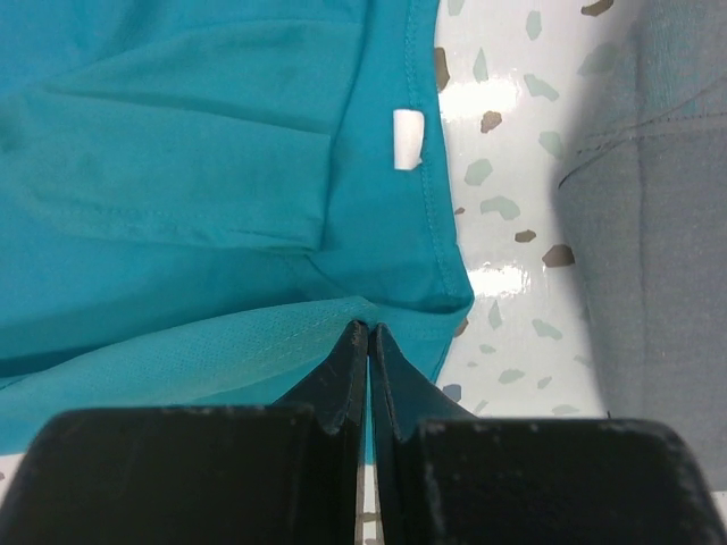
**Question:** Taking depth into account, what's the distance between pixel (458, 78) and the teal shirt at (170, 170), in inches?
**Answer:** Roughly 5.3 inches.

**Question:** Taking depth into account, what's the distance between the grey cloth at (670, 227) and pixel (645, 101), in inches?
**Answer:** Roughly 2.1 inches.

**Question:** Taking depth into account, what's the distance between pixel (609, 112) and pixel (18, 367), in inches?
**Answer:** Roughly 12.2 inches.

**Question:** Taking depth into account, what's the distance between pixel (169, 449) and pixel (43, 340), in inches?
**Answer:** Roughly 10.0 inches.

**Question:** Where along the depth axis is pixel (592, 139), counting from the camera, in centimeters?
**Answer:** Its depth is about 18.8 centimeters.

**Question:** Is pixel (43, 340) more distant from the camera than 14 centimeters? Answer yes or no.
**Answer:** yes

